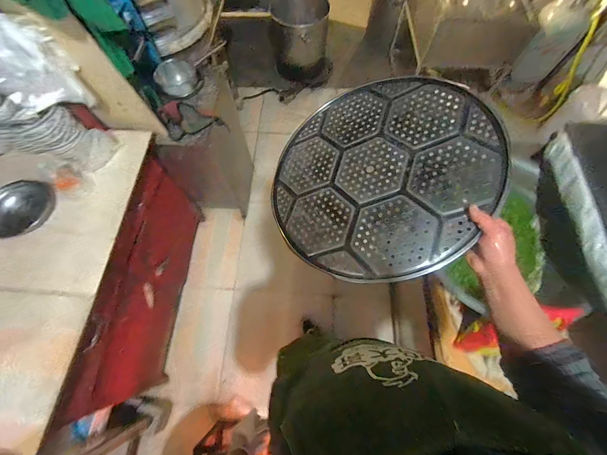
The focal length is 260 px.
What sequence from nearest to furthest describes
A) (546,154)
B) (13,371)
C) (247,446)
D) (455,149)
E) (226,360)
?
(455,149)
(247,446)
(13,371)
(546,154)
(226,360)

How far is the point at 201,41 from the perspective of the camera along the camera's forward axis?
1379 mm

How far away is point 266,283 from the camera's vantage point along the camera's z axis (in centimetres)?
186.2

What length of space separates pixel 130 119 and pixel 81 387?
3.015 feet

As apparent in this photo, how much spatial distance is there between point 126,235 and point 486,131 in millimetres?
1155

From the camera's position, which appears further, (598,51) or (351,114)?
(598,51)

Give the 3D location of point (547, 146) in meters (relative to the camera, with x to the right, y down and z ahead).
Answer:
(0.939, -0.314, 0.995)

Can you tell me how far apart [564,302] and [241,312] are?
5.337 feet

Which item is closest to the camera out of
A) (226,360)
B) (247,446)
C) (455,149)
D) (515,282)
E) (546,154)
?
(515,282)

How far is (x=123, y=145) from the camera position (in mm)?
977

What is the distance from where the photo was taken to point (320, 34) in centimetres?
188.8

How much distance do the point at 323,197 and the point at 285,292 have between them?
1397 millimetres

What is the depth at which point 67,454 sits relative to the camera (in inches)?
37.33

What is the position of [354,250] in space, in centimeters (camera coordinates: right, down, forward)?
(11.3, 5.2, 57.5)

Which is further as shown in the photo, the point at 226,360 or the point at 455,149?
the point at 226,360

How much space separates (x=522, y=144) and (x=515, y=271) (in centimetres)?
190.4

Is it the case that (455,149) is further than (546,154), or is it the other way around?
(546,154)

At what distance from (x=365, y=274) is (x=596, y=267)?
81.4cm

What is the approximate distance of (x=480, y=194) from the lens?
0.495 meters

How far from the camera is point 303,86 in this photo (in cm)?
223.0

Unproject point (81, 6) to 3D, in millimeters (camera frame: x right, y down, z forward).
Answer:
(-516, -515, 601)

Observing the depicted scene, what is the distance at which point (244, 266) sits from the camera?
1.788 metres

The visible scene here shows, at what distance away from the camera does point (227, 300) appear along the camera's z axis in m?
1.694
